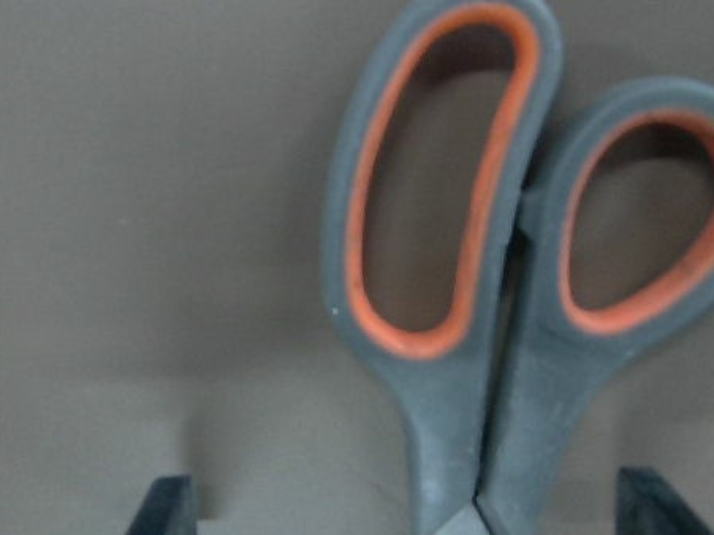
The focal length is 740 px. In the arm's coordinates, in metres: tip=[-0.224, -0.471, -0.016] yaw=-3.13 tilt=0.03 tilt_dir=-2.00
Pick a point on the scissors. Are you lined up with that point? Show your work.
Scissors: at (489, 424)
Going straight down, the gripper lands at: (401, 494)
Offset right in the picture ≈ 0.016 m
Offset up in the picture ≈ 0.021 m
Picture right, in the arm's axes = (cos(yaw), sin(yaw)) = (cos(-3.13), sin(-3.13)) = (-1.000, -0.012)
Picture up, in the arm's axes = (-sin(yaw), cos(yaw)) = (0.012, -1.000)
Move = offset right × picture right + offset up × picture up = 0.016 × (-1.000, -0.012) + 0.021 × (0.012, -1.000) = (-0.016, -0.021) m
Goal = tip + move = (-0.224, -0.471) + (-0.016, -0.021) = (-0.240, -0.492) m
Length of the move = √((-0.016)² + (-0.021)²) = 0.026 m
Lined up (within 0.02 m)? 0.026 ≥ 0.02, so no
